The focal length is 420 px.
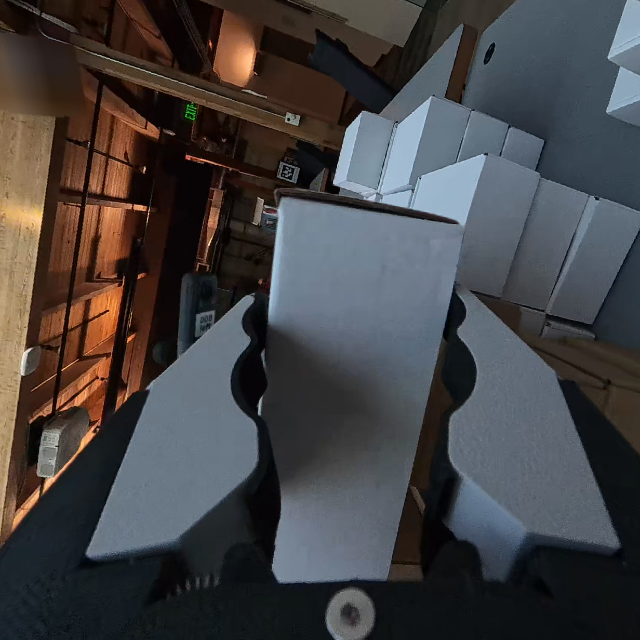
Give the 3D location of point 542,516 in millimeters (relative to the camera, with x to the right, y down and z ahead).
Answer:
(35, 30, 62)

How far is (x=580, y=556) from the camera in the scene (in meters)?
0.056

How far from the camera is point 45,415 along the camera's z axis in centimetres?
494.8

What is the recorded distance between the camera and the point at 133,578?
2.36 inches

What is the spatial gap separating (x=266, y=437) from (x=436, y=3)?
16.774 ft

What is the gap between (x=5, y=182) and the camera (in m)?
3.720

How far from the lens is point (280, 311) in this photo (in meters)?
0.122

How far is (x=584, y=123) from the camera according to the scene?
0.440 m

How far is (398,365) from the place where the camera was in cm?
12.6

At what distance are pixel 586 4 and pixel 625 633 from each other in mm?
668

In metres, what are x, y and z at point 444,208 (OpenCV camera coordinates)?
(0.116, -0.101, 0.371)

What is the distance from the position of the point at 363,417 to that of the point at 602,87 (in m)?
0.503

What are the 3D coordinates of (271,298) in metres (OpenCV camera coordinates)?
(-0.013, -0.006, 0.122)

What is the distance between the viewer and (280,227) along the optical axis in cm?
11.7

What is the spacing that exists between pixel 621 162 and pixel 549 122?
16.3 centimetres

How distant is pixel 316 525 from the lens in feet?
0.467
